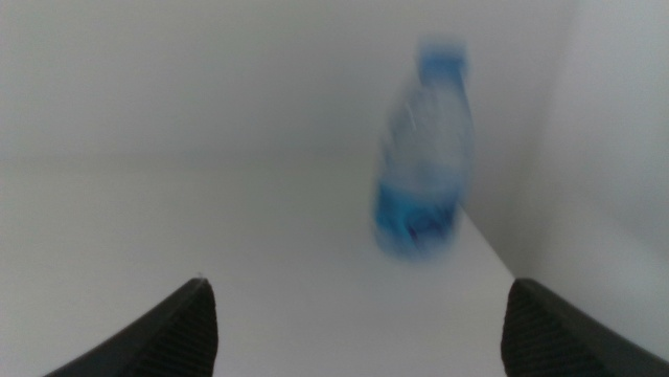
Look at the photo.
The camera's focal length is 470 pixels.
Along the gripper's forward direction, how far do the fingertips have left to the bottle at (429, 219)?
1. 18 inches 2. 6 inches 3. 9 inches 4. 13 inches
3. 9 inches
